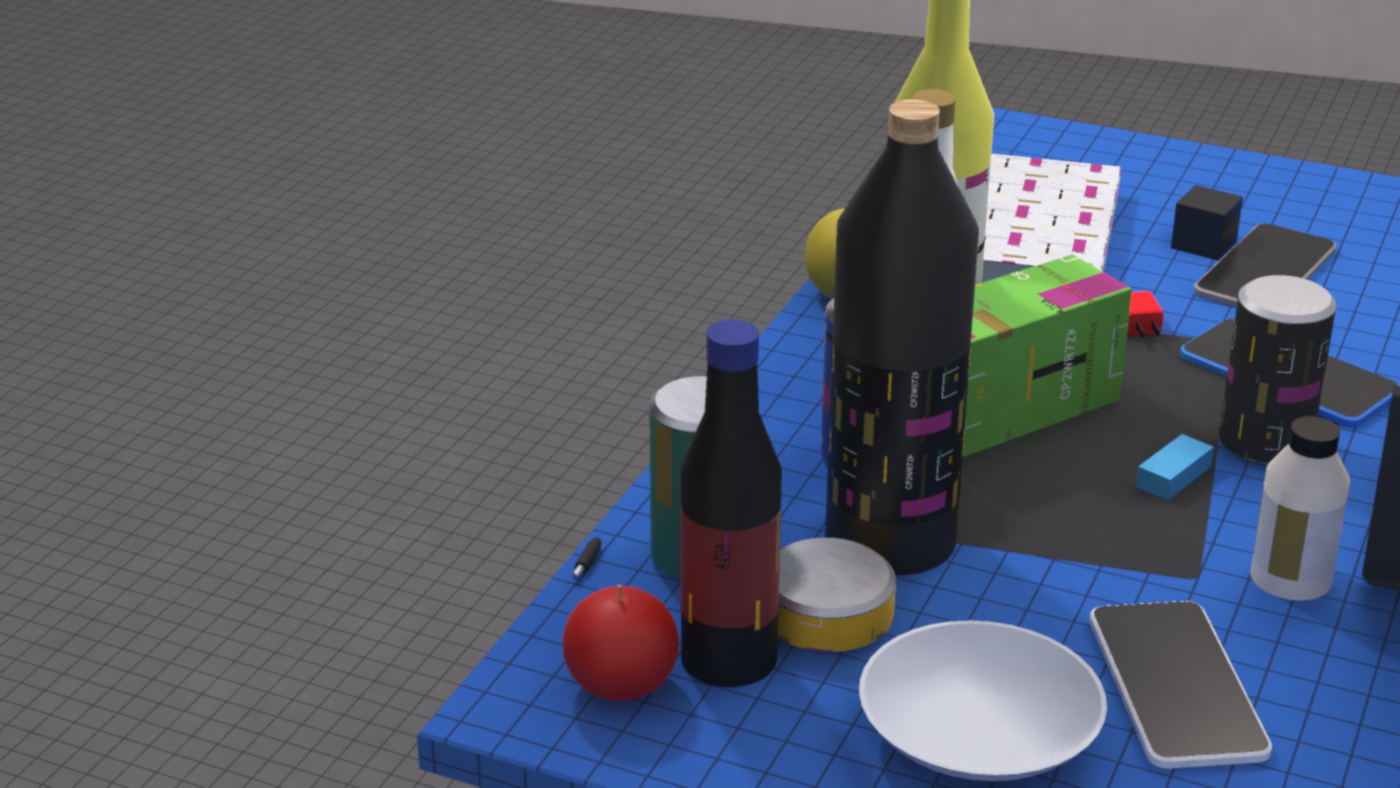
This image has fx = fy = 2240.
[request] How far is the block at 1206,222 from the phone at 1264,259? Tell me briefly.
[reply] The distance is about 0.06 meters.
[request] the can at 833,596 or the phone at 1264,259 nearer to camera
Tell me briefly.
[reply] The can.
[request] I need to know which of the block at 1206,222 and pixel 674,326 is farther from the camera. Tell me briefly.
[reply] Looks like pixel 674,326.
